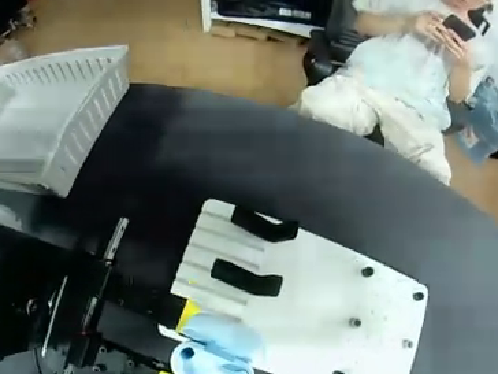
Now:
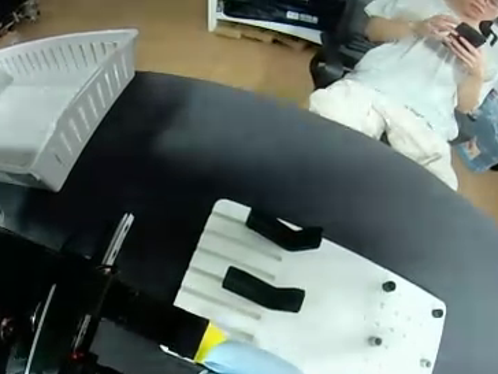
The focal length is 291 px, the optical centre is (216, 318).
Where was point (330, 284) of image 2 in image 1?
[311, 271]
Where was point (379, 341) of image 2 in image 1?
[359, 323]
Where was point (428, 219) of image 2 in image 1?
[409, 208]
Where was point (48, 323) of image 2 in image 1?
[61, 307]
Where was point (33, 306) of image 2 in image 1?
[50, 293]
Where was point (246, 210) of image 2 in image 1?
[231, 207]
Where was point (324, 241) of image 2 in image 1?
[302, 232]
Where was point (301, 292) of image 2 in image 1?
[279, 278]
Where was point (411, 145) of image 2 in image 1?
[403, 137]
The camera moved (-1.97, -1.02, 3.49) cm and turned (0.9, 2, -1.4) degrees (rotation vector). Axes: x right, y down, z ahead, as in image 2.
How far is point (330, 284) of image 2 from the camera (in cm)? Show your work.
In image 1: (311, 271)
Lens distortion: too large to triangulate
Estimated depth ≈ 26.9 cm
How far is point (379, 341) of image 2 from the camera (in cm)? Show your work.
In image 1: (359, 323)
Lens distortion: too large to triangulate
Estimated depth ≈ 25.7 cm
